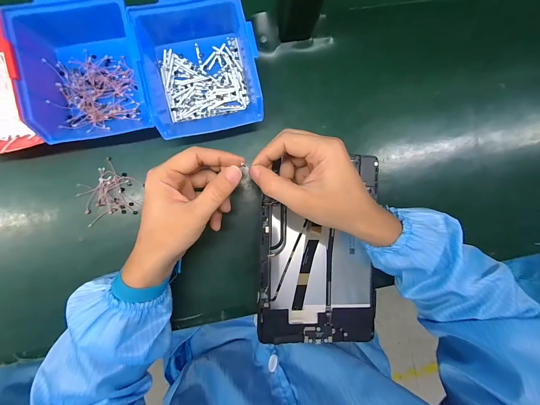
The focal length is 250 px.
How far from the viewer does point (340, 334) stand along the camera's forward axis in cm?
32.9

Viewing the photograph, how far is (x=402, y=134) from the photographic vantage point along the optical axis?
368 mm

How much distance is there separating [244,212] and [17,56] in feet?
0.943

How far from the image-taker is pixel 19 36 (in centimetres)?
26.4

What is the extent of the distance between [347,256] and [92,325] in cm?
29.2

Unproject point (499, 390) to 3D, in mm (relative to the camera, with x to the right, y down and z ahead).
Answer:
(203, 167, 226)

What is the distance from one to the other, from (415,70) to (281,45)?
0.202 meters

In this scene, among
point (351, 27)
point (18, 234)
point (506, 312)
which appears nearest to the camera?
point (506, 312)

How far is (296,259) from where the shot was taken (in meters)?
0.325

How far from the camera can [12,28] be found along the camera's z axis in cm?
25.8

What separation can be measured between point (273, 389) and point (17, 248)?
360 mm

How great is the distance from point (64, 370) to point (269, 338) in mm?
220

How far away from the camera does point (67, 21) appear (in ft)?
0.991

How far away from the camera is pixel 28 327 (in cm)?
32.3

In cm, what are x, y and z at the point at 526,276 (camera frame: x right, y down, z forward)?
(60.4, 17.3, 60.0)

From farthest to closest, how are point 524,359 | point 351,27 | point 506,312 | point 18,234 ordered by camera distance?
point 351,27 → point 18,234 → point 506,312 → point 524,359

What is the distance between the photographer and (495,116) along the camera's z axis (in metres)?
0.373

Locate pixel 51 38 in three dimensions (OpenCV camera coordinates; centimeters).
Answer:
(-25.3, -19.0, 29.5)

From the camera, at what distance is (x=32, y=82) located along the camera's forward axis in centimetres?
27.3

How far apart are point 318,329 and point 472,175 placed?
0.316 meters

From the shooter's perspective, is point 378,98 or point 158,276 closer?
point 158,276

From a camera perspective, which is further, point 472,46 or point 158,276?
point 472,46

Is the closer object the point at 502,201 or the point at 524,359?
the point at 524,359
